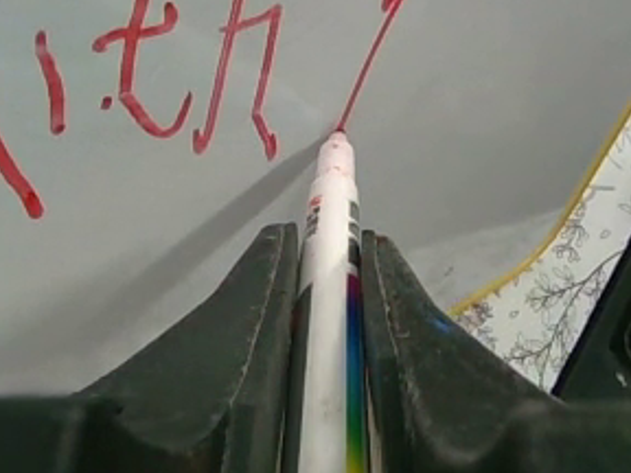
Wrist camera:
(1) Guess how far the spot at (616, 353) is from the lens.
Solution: The spot at (616, 353) sits about 40.7 centimeters away.
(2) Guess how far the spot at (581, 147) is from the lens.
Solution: The spot at (581, 147) sits about 33.7 centimeters away.
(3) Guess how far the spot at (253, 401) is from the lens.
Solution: The spot at (253, 401) sits about 7.9 centimeters away.
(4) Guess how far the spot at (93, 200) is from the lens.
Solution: The spot at (93, 200) sits about 16.4 centimeters away.
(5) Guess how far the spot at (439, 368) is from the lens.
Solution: The spot at (439, 368) sits about 8.7 centimeters away.
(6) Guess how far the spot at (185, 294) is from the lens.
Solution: The spot at (185, 294) sits about 21.0 centimeters away.
